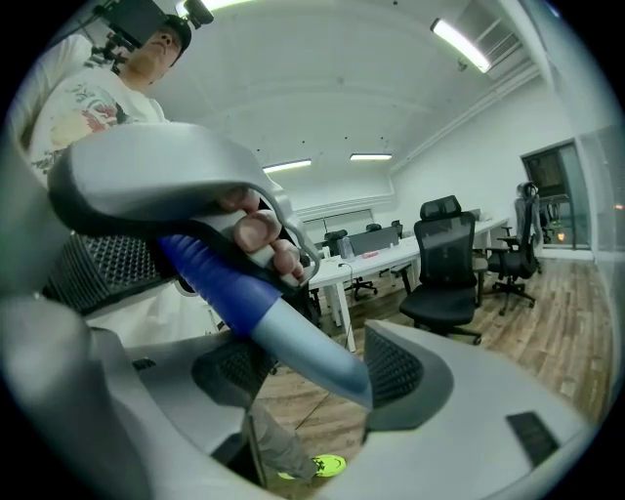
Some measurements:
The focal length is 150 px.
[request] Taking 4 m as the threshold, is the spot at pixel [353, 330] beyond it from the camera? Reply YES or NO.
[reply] NO
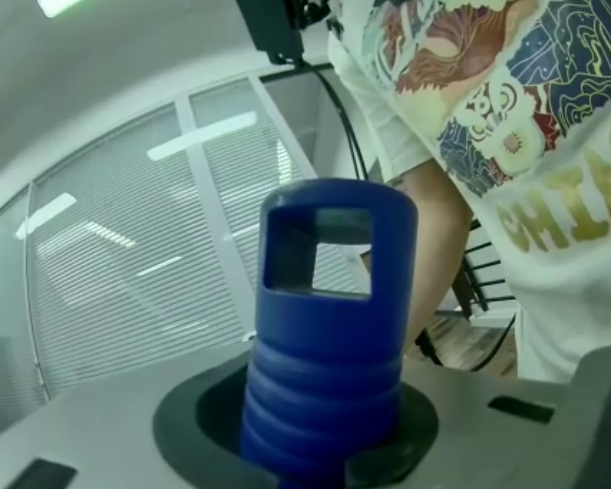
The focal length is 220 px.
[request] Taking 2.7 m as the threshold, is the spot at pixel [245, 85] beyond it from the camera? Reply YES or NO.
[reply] NO
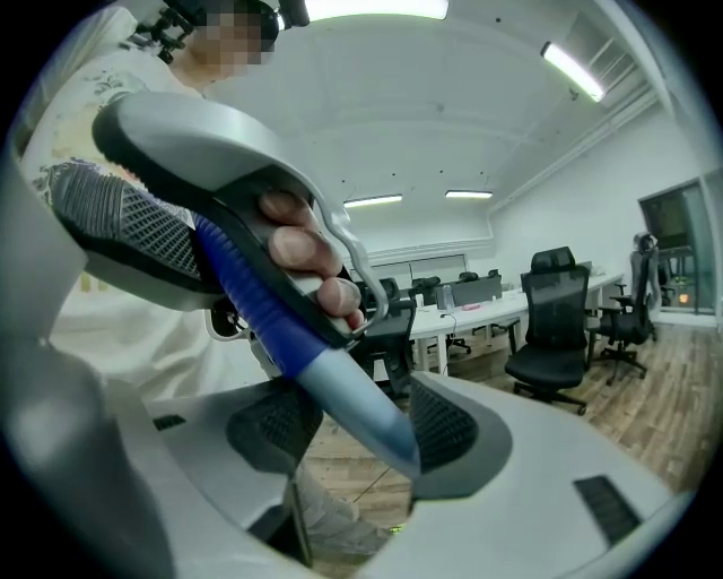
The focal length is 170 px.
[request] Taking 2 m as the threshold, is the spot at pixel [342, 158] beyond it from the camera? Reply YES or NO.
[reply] YES
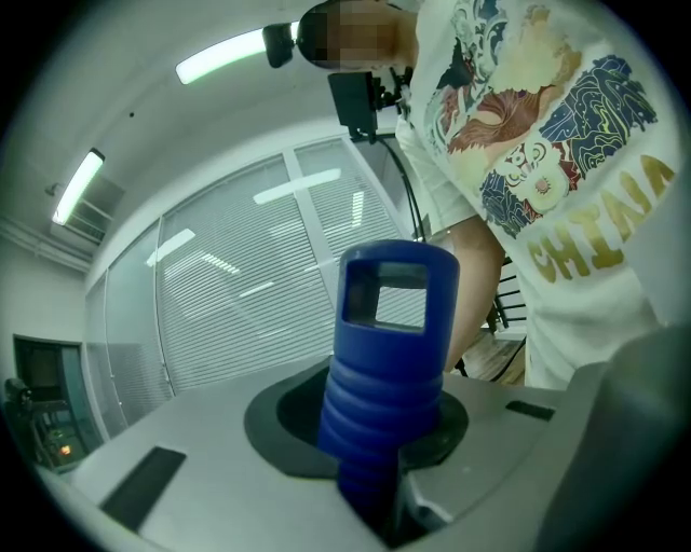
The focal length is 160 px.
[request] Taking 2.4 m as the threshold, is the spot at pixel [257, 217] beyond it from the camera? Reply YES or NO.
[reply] NO
